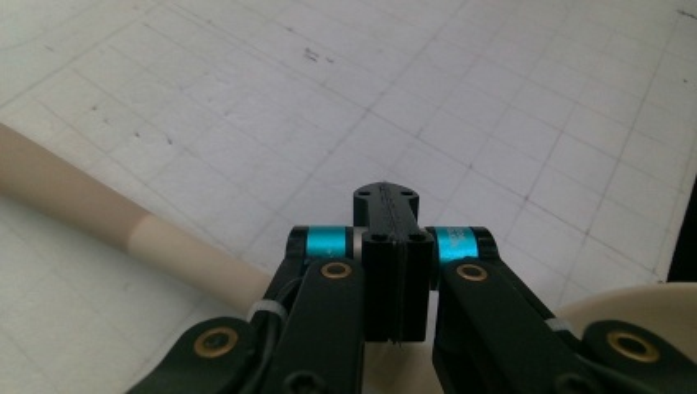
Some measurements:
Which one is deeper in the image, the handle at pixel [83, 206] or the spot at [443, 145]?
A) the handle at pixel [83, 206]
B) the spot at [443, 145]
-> B)
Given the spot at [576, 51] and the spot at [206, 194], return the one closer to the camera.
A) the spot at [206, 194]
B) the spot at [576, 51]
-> A)
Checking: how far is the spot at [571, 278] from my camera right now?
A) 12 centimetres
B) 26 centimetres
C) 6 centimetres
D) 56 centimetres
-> A)
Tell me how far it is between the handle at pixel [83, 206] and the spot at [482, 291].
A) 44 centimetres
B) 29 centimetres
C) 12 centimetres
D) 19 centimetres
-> C)
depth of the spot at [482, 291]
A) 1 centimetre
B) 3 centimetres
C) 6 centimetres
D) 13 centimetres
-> C)
